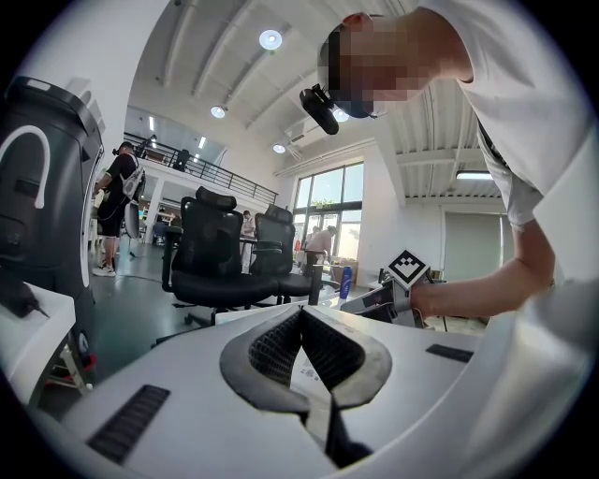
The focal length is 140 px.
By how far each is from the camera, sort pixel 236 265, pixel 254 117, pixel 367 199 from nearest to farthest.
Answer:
pixel 236 265
pixel 367 199
pixel 254 117

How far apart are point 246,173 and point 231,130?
2013 millimetres

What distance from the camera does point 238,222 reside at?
3.846 ft

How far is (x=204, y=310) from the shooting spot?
845 millimetres

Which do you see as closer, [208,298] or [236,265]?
[208,298]

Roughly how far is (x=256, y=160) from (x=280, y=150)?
4.477ft

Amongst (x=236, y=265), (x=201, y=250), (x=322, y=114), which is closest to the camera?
(x=322, y=114)

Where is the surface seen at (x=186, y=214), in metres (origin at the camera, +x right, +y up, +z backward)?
(-0.793, 0.162, -0.851)

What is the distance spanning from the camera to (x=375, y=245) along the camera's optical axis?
3.875 metres

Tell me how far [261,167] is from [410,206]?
620.4 centimetres

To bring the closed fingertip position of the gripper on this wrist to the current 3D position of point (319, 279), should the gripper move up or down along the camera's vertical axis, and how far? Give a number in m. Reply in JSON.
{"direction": "down", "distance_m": 0.115}

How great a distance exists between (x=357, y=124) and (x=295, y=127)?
226.3 cm

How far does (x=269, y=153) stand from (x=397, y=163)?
19.818 ft

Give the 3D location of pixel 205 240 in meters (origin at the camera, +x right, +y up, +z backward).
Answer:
(-0.661, -0.025, -0.907)

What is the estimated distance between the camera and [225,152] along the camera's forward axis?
4954 millimetres

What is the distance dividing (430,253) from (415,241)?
0.502 metres

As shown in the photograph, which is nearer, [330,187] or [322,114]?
[322,114]

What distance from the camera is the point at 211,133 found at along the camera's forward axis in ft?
14.224

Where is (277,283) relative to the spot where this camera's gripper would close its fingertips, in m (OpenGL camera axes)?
(-0.123, -0.203, -0.657)

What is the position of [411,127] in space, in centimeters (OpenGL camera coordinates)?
(163.9, 159.2, -140.3)

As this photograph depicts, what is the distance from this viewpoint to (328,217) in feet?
17.603

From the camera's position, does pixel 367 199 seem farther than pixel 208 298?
Yes

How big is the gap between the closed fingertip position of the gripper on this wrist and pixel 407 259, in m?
0.238

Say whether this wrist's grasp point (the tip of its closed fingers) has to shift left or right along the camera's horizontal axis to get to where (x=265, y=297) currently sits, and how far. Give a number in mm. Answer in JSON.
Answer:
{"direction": "left", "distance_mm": 168}

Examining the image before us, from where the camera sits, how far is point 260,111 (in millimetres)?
4504

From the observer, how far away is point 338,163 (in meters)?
5.101

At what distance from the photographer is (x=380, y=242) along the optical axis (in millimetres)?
3797
